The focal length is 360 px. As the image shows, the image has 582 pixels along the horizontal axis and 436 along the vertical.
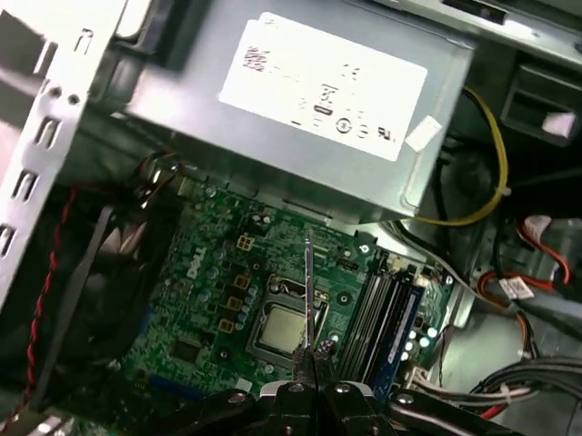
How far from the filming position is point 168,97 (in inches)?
5.93

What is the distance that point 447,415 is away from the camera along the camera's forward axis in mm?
98

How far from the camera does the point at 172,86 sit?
0.495 ft

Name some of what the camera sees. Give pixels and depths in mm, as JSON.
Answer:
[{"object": "grey metal power supply", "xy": [300, 117], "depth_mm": 151}, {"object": "metal-capped processor socket", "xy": [277, 328], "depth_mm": 283}]

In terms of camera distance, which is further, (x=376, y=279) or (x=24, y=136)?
(x=376, y=279)

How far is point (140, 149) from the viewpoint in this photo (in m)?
0.22

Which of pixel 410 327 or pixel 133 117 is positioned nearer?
pixel 133 117

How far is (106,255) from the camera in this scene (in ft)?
0.55

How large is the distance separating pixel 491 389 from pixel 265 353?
0.16 meters

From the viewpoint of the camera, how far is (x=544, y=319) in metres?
0.23

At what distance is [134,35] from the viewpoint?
14.0 cm

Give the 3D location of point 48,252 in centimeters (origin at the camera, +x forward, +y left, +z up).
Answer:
(14.4, 9.7, -1.2)

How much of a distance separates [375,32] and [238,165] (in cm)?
8.9

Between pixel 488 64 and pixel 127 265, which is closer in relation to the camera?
pixel 488 64

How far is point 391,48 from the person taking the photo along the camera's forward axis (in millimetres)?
151

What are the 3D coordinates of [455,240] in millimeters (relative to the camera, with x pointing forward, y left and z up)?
(303, -139, -15)

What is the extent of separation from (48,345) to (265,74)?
5.67 inches

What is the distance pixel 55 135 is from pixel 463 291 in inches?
11.65
